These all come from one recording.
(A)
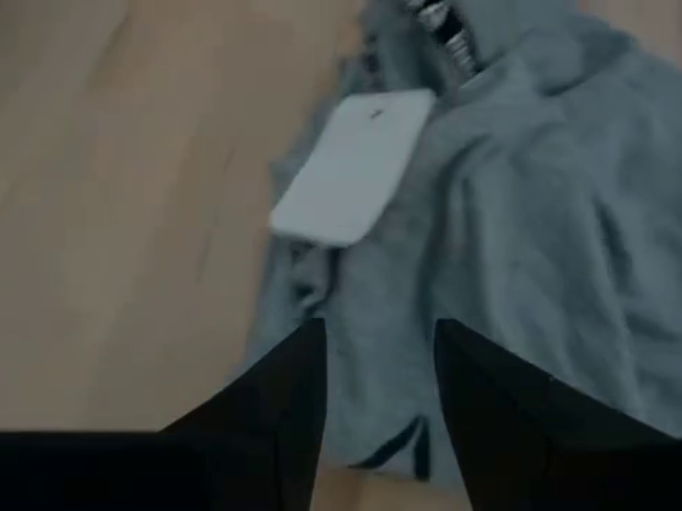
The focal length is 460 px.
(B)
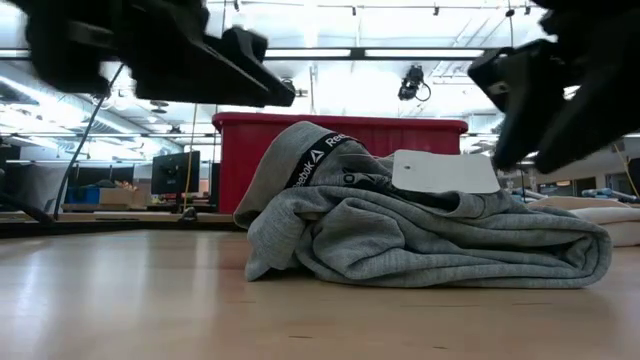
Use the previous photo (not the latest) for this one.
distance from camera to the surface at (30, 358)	14 cm
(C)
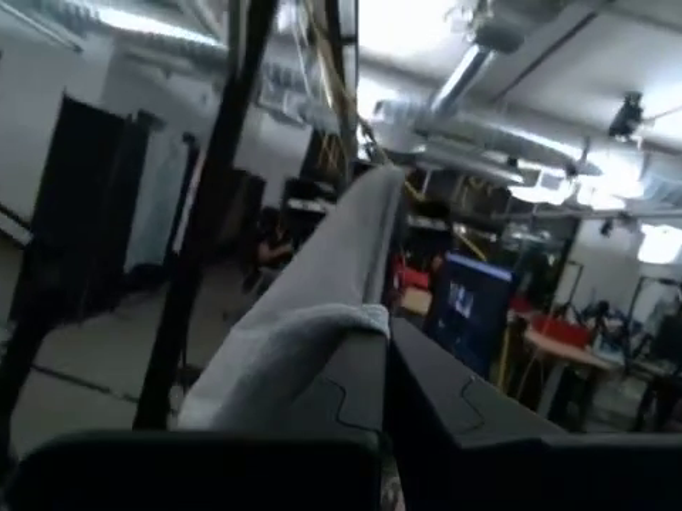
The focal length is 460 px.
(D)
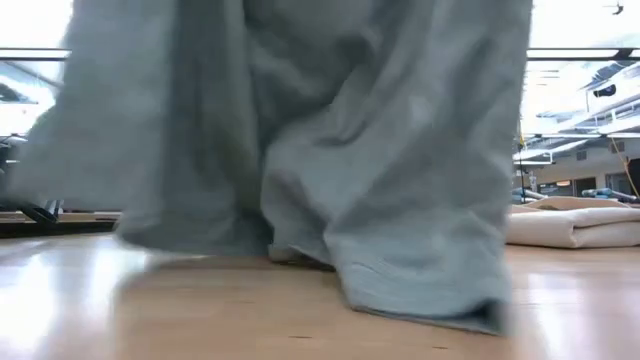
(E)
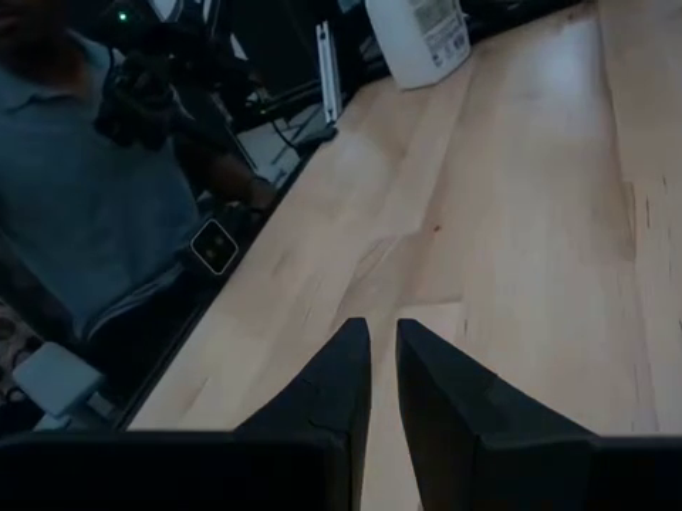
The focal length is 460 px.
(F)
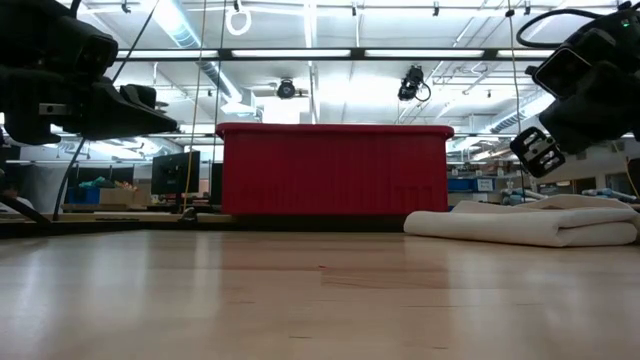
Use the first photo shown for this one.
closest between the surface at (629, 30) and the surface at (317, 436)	the surface at (317, 436)
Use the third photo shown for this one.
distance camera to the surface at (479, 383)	7 cm
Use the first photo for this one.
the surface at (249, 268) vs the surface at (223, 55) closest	the surface at (249, 268)
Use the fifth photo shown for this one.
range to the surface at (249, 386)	31 cm
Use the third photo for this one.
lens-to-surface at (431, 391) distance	7 cm
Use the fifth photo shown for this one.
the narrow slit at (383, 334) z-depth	29 cm
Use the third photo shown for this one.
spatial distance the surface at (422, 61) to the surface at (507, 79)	56 cm
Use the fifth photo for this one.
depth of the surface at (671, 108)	33 cm
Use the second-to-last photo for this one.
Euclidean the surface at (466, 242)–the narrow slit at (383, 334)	9 cm
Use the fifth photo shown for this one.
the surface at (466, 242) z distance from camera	32 cm
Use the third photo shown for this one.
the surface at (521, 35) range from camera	214 cm
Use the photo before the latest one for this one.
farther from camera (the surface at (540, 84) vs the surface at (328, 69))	the surface at (328, 69)
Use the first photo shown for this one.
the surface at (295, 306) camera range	16 cm
